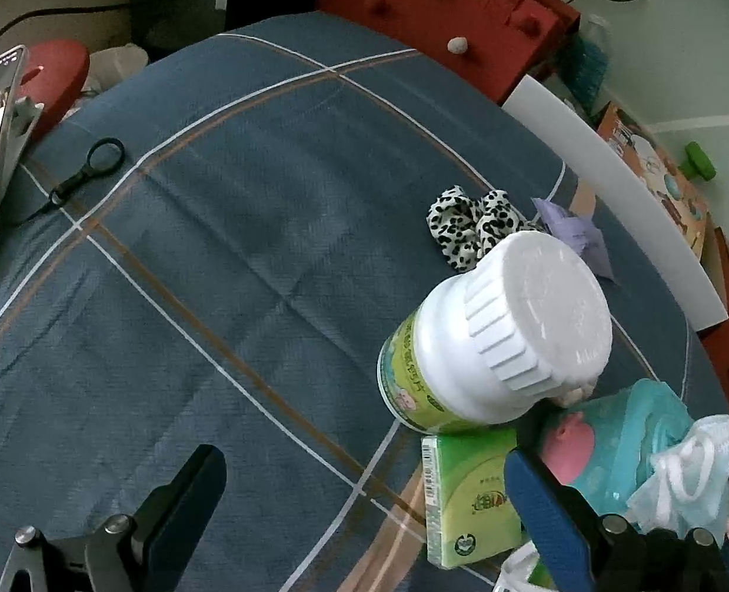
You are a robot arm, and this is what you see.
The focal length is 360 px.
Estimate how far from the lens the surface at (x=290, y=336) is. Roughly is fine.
That's 17 cm.

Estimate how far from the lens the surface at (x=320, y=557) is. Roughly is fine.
That's 13 cm.

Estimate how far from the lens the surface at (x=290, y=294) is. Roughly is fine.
That's 17 cm.

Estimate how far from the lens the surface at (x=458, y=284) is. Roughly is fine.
That's 12 cm.

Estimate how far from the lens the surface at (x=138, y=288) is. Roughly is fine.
That's 15 cm.

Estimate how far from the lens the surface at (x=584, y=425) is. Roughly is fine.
That's 15 cm.

